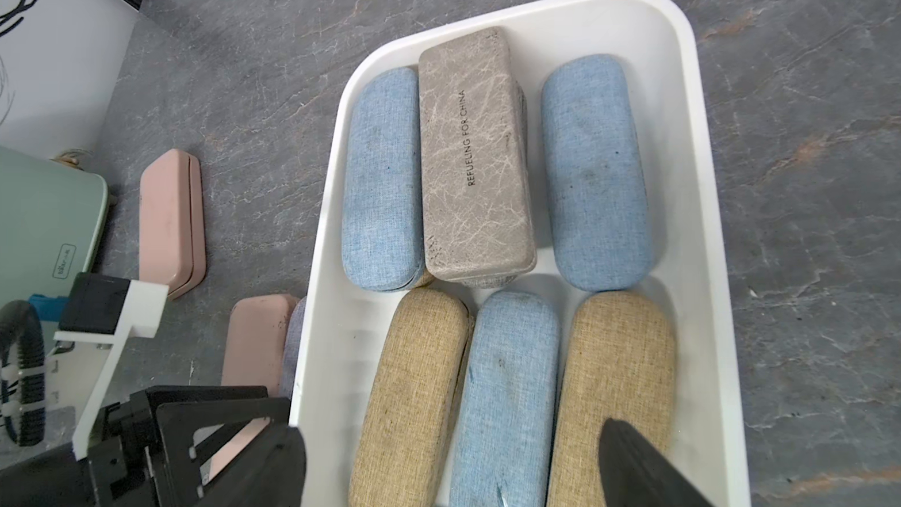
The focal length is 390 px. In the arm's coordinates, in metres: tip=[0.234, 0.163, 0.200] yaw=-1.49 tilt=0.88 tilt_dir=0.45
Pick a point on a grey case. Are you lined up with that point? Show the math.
Grey case: at (479, 236)
Going straight down, the gripper lands at: (557, 399)
Error right in the image ≈ -0.032 m
Error up in the image ≈ 0.086 m
Image right, in the arm's axes = (cos(yaw), sin(yaw)) = (cos(-1.49), sin(-1.49)) = (0.081, -0.997)
Image up, in the arm's axes = (-sin(yaw), cos(yaw)) = (0.997, 0.081)
Move = error right · image right + error up · image up = -0.032 · (0.081, -0.997) + 0.086 · (0.997, 0.081) = (0.083, 0.039) m
Target = tip + move = (0.234, 0.163) + (0.083, 0.039) = (0.317, 0.202) m
Length of the move = √(0.083² + 0.039²) = 0.092 m
Lined up (within 0.02 m)? 0.092 ≥ 0.02, so no
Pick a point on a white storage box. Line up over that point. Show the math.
White storage box: at (621, 20)
Going straight down, the gripper lands at: (557, 399)
Error right in the image ≈ 0.063 m
Error up in the image ≈ 0.216 m
Image right, in the arm's axes = (cos(yaw), sin(yaw)) = (cos(-1.49), sin(-1.49)) = (0.081, -0.997)
Image up, in the arm's axes = (-sin(yaw), cos(yaw)) = (0.997, 0.081)
Move = error right · image right + error up · image up = 0.063 · (0.081, -0.997) + 0.216 · (0.997, 0.081) = (0.220, -0.045) m
Target = tip + move = (0.234, 0.163) + (0.220, -0.045) = (0.454, 0.118) m
Length of the move = √(0.220² + (-0.045)²) = 0.225 m
Lined up to begin with (within 0.02 m)? 0.225 ≥ 0.02, so no
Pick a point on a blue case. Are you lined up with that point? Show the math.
Blue case: at (594, 167)
Going straight down, the gripper lands at: (557, 399)
Error right in the image ≈ 0.036 m
Error up in the image ≈ 0.133 m
Image right, in the arm's axes = (cos(yaw), sin(yaw)) = (cos(-1.49), sin(-1.49)) = (0.081, -0.997)
Image up, in the arm's axes = (-sin(yaw), cos(yaw)) = (0.997, 0.081)
Move = error right · image right + error up · image up = 0.036 · (0.081, -0.997) + 0.133 · (0.997, 0.081) = (0.136, -0.025) m
Target = tip + move = (0.234, 0.163) + (0.136, -0.025) = (0.370, 0.138) m
Length of the move = √(0.136² + (-0.025)²) = 0.138 m
Lined up (within 0.02 m)? 0.138 ≥ 0.02, so no
